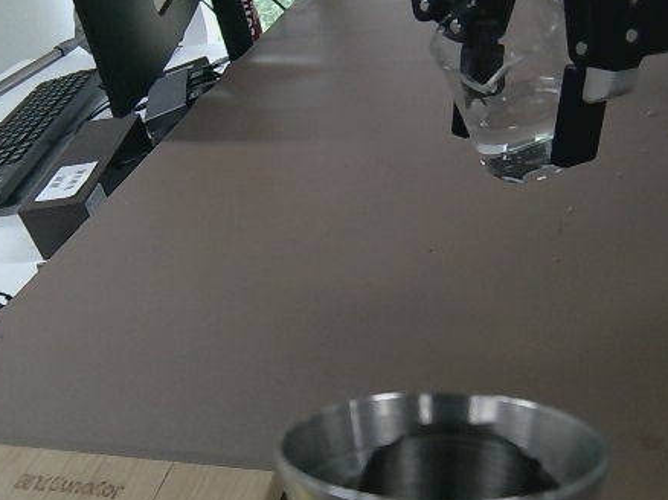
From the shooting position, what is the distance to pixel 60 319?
57.0 centimetres

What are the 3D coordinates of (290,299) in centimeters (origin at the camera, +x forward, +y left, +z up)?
(53.1, 3.2, -3.7)

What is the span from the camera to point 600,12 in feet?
0.79

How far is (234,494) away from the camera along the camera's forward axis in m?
0.37

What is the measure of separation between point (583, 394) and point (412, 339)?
0.12m

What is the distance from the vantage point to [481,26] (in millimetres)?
261

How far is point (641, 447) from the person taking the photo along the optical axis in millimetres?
364

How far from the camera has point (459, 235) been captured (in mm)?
554

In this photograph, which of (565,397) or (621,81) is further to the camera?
(565,397)

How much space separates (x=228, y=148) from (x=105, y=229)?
0.16 metres

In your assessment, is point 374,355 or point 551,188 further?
point 551,188

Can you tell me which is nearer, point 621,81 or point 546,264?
point 621,81

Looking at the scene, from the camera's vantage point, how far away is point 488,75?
0.861 feet

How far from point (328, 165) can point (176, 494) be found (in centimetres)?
38.4

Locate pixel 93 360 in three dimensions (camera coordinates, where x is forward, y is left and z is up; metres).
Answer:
(0.518, 0.173, -0.080)

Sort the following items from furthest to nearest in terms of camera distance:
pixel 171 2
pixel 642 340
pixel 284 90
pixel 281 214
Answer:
pixel 171 2
pixel 284 90
pixel 281 214
pixel 642 340

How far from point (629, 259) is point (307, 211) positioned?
273 millimetres

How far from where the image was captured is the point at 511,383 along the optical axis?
41.9cm

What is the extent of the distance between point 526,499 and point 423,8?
0.25m

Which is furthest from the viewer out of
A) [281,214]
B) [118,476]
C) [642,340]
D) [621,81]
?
[281,214]

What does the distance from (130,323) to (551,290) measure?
1.024 feet

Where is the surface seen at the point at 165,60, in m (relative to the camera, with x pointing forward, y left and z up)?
(0.936, 0.215, 0.242)

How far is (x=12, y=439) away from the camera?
46.8 cm
